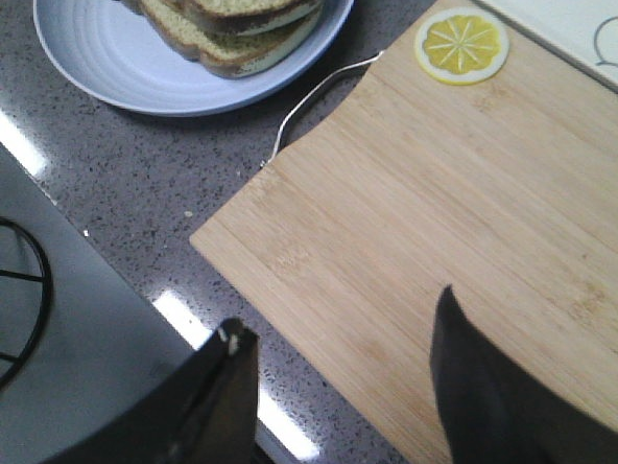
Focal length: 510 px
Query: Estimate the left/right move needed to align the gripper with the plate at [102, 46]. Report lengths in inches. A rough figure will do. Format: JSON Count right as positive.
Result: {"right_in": -7}
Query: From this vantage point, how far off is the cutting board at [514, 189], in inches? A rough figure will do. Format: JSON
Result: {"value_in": 12}
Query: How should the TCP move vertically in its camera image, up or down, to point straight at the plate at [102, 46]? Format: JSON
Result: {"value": "up"}
